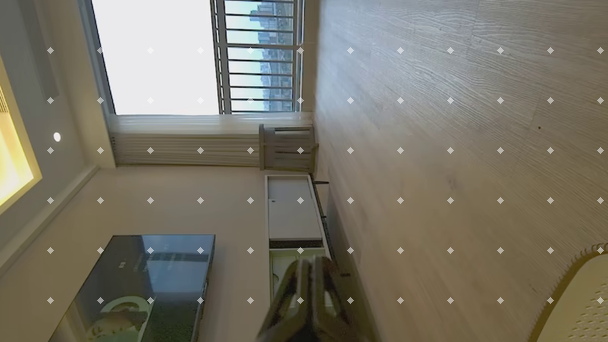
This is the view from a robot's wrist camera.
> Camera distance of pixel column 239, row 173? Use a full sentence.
The range from the camera to pixel column 239, row 173 is 4.04 m.
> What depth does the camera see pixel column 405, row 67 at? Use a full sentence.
In this image, the depth of pixel column 405, row 67 is roughly 1.35 m.
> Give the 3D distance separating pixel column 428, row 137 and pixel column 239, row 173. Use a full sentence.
The actual distance between pixel column 428, row 137 and pixel column 239, row 173 is close to 3.08 m.
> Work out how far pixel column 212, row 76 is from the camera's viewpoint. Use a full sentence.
From the viewpoint of this photo, pixel column 212, row 76 is 4.37 m away.
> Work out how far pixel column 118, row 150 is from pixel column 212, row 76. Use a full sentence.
Taking depth into account, pixel column 118, row 150 and pixel column 212, row 76 are 1.33 m apart.
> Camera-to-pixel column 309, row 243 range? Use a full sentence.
As far as I can tell, pixel column 309, row 243 is 2.14 m from the camera.
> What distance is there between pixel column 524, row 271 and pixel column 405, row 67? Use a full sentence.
The direct distance between pixel column 524, row 271 and pixel column 405, row 67 works out to 0.86 m.
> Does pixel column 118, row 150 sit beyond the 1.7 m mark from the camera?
yes
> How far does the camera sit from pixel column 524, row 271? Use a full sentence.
In this image, the depth of pixel column 524, row 271 is roughly 0.71 m.
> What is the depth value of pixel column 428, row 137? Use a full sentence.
Pixel column 428, row 137 sits 1.16 m from the camera.
